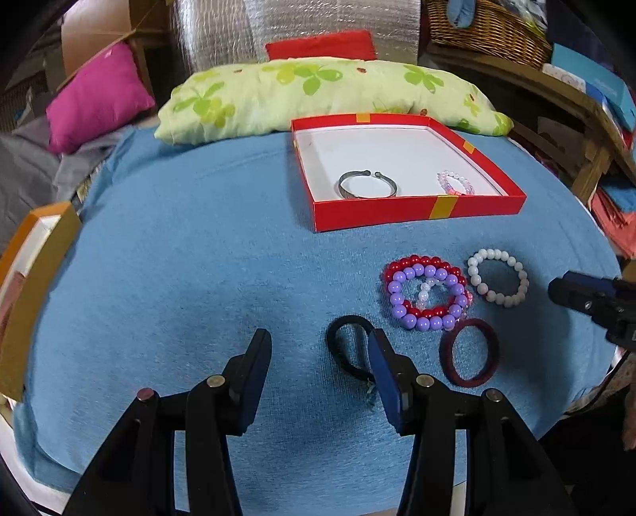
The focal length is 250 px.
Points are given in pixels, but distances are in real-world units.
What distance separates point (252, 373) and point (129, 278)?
211 millimetres

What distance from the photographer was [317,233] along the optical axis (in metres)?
0.22

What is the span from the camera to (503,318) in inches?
6.05

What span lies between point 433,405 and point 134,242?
12.59 inches

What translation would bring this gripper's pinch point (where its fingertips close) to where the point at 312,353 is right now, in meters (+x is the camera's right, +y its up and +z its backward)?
(-0.003, -0.018, -0.023)

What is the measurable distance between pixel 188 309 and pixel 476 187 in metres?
0.35

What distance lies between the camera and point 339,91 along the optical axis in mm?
349

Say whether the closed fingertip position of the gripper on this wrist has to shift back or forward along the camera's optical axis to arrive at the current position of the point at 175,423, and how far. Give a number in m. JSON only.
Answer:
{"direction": "back", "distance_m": 0.068}

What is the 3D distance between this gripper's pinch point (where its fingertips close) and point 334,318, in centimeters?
3.9

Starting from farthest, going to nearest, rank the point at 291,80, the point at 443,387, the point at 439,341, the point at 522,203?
the point at 291,80, the point at 522,203, the point at 439,341, the point at 443,387

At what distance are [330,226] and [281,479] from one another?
20.0 centimetres

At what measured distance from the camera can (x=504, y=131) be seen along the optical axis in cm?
41.8

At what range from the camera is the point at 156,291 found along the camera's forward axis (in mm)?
188

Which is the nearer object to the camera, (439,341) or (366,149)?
(439,341)

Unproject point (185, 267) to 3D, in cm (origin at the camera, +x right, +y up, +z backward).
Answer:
(-12.3, 0.5, -20.3)

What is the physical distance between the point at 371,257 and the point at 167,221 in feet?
0.78

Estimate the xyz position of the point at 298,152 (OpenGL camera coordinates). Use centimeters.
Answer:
(-2.3, 14.5, -26.9)

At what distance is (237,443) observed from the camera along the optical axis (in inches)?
4.81

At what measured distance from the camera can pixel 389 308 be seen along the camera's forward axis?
0.554ft

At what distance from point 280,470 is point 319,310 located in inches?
4.53

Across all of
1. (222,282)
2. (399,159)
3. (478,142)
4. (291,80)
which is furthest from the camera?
(478,142)

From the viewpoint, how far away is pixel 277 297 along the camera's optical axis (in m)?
0.18

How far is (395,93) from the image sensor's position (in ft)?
1.14

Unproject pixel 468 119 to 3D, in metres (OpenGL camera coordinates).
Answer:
(0.328, 0.334, -0.377)

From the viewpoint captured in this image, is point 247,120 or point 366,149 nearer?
point 366,149

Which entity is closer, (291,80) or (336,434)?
(336,434)

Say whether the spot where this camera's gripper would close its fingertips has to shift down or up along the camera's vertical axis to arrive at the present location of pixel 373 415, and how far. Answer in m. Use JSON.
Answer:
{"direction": "down", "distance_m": 0.054}
